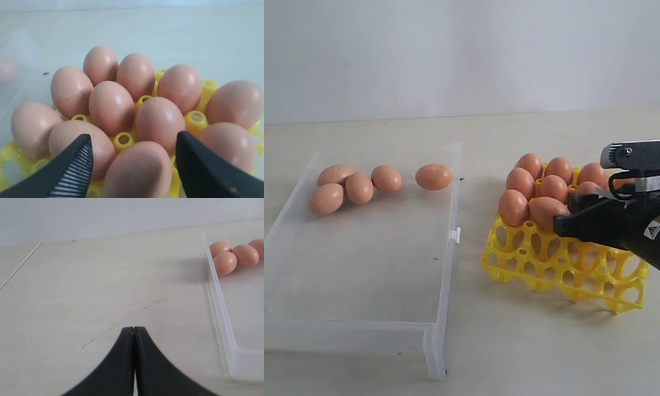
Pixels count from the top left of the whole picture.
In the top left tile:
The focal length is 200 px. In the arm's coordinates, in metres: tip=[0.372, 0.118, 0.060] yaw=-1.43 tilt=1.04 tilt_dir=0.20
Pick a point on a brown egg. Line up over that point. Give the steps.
Brown egg: pixel (138, 175)
Spot straight below the gripper: (135, 159)
Error right in the picture ≈ 0.002 m
Error up in the picture ≈ -0.010 m
Picture right, in the arm's axes = (cos(yaw), sin(yaw)) = (cos(-1.43), sin(-1.43)) = (0.140, -0.990)
Picture up, in the arm's axes = (-sin(yaw), cos(yaw)) = (0.990, 0.140)
Move = error right × picture right + error up × picture up = 0.002 × (0.140, -0.990) + (-0.010) × (0.990, 0.140) = (-0.010, -0.003) m
New position = tip + move = (0.372, 0.118) + (-0.010, -0.003) = (0.362, 0.115) m
Distance to move = √((-0.010)² + (-0.003)²) = 0.010 m
Already lined up (within 0.02 m)? 0.010 < 0.02, so yes
